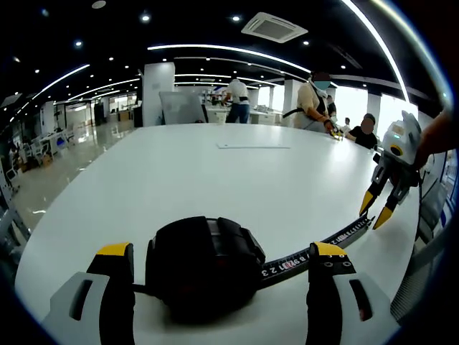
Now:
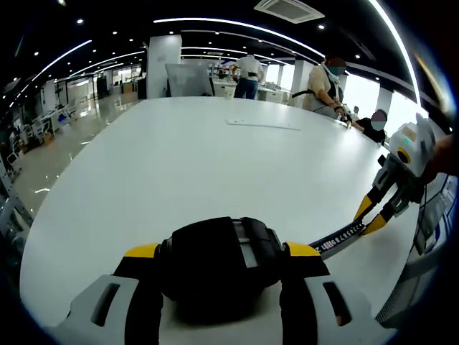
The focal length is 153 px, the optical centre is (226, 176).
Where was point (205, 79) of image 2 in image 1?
[198, 106]
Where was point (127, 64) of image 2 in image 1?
[123, 91]
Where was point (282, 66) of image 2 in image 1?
[273, 88]
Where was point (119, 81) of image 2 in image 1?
[116, 109]
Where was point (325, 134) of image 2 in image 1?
[317, 149]
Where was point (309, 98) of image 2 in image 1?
[299, 117]
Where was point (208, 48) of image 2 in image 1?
[200, 75]
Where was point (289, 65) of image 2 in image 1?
[279, 85]
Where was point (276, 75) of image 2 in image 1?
[267, 98]
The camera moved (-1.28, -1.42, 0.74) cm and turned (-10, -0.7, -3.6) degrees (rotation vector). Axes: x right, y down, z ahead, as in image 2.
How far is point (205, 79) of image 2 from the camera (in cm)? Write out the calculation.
In image 1: (198, 106)
Lens distortion: too large to triangulate
Estimated depth ≈ 119.4 cm
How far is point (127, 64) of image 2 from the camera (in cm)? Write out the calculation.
In image 1: (123, 91)
Lens distortion: too large to triangulate
Estimated depth ≈ 348.6 cm
